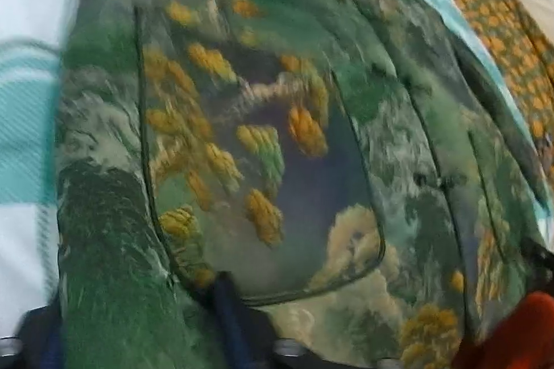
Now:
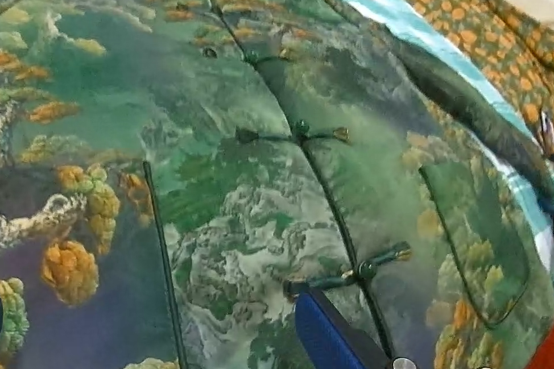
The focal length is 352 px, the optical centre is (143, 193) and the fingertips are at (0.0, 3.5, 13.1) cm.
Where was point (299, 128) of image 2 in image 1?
[407, 77]
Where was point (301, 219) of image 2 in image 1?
[417, 135]
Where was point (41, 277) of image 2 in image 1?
[289, 131]
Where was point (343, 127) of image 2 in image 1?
[429, 86]
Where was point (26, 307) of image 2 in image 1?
[282, 152]
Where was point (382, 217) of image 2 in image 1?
[452, 152]
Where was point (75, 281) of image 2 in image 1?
[310, 140]
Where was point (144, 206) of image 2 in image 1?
[338, 99]
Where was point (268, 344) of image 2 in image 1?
[414, 208]
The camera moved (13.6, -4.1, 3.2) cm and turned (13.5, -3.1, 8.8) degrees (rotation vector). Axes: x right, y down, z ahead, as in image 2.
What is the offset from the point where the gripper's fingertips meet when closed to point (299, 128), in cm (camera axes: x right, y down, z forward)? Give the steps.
In image 1: (407, 77)
Lens distortion: too large to triangulate
Depth ≈ 23.0 cm
Right of the camera ≈ 11.1 cm
Down from the camera ≈ -4.6 cm
Offset = (right, down, depth) − fingertips = (11.1, -4.6, 23.0) − (0.0, 3.5, 13.1) = (11.1, -8.1, 9.9) cm
Between the fingers? no
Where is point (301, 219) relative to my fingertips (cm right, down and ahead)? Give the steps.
In image 1: (417, 135)
Lens distortion: too large to triangulate
Depth ≈ 17.8 cm
Right of the camera ≈ 8.6 cm
Down from the camera ≈ 1.4 cm
Offset = (right, down, depth) − fingertips = (8.6, 1.4, 17.8) − (0.0, 3.5, 13.1) = (8.6, -2.1, 4.7) cm
Between the fingers? no
